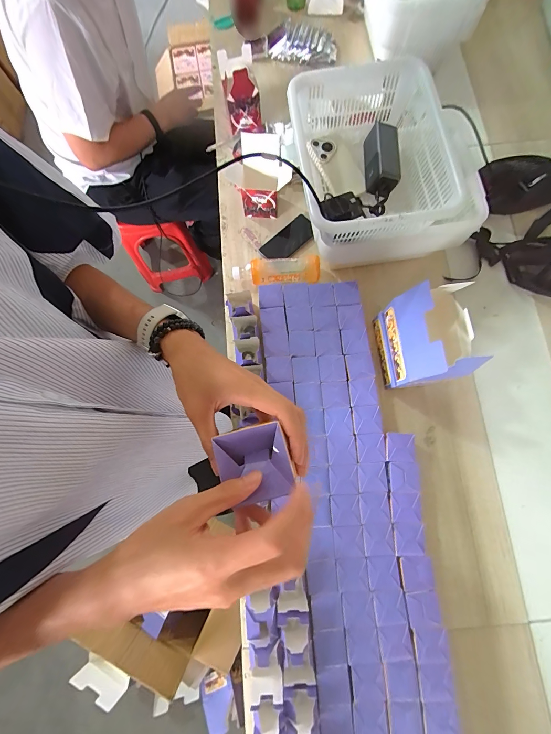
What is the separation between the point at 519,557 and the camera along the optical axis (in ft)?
2.100

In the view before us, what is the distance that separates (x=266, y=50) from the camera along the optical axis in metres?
0.902

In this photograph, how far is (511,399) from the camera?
0.718 meters

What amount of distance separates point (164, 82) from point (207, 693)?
2.791 meters

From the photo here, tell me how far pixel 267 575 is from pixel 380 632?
1.853 ft

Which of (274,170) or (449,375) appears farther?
(274,170)

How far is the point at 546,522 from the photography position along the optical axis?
2.139 feet

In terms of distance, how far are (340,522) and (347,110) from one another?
2.852ft

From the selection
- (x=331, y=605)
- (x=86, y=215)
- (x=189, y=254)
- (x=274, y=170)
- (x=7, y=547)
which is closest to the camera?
(x=7, y=547)

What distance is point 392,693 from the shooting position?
0.545m

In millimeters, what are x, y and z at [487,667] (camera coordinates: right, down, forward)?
(420, 596, 579)

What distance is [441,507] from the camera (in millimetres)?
664

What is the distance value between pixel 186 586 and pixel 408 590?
58.8cm

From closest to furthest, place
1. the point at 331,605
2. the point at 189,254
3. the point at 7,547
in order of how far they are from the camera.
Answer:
the point at 7,547 → the point at 331,605 → the point at 189,254

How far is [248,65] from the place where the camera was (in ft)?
2.540

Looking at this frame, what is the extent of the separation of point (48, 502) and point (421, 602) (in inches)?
26.58

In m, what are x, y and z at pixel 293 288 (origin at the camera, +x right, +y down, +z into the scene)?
(0.042, -0.191, 0.706)

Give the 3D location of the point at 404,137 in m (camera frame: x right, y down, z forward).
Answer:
(0.292, -0.521, 0.663)

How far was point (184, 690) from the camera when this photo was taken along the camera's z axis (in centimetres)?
113.6

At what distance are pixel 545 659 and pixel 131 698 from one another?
160.6 centimetres

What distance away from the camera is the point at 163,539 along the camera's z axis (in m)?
0.198

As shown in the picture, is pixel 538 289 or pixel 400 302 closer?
pixel 400 302

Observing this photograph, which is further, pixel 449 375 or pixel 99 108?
pixel 99 108
